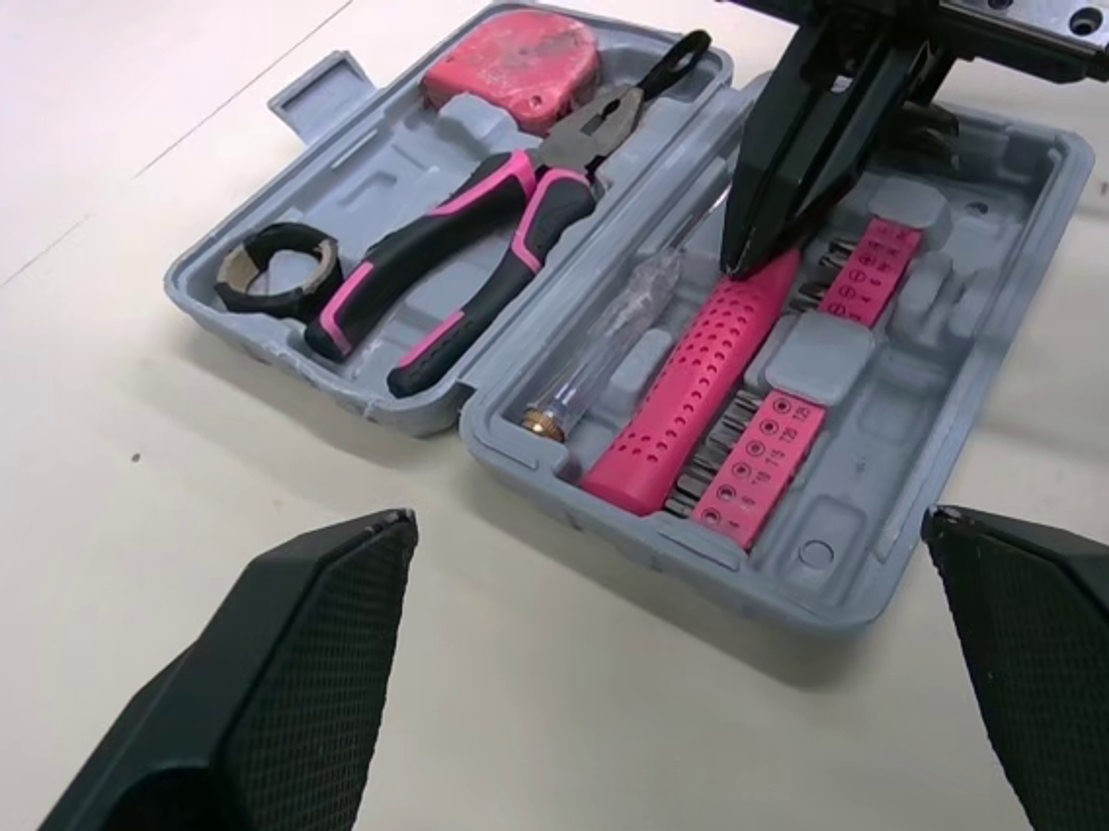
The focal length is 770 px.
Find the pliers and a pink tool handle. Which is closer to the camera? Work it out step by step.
Pliers: pixel (543, 184), depth ≈ 25.7 cm
Pink tool handle: pixel (635, 473), depth ≈ 18.8 cm
Comparison: 18.8 < 25.7
Closer to the camera: pink tool handle
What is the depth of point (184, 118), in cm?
35.4
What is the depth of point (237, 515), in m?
0.22
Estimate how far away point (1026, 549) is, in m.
0.08
